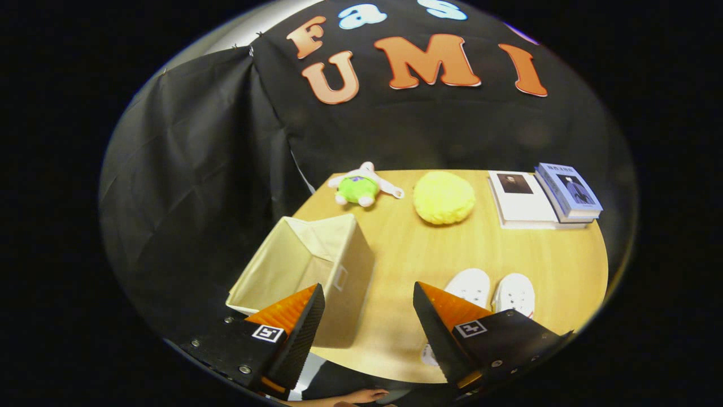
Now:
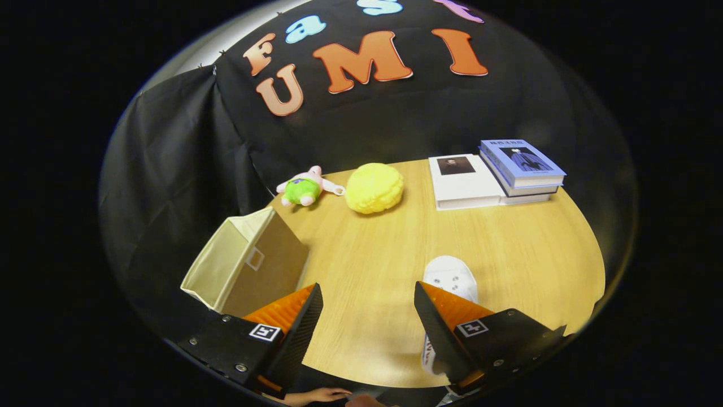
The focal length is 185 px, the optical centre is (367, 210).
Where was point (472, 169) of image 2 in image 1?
[530, 190]
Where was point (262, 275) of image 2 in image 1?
[345, 294]
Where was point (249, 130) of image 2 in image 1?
[291, 116]
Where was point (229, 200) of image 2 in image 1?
[261, 187]
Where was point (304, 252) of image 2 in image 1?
[371, 260]
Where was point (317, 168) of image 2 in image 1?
[370, 165]
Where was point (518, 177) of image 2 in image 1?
[573, 209]
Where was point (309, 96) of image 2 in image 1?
[365, 87]
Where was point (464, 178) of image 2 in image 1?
[524, 199]
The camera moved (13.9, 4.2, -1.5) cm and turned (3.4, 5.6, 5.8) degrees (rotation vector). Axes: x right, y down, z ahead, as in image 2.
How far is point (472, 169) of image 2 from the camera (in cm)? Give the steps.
Match in image 1: (530, 190)
Lens distortion: too large to triangulate
Depth ≈ 46.7 cm
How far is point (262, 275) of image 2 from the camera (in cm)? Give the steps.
Match in image 1: (345, 294)
Lens distortion: too large to triangulate
Depth ≈ 26.9 cm
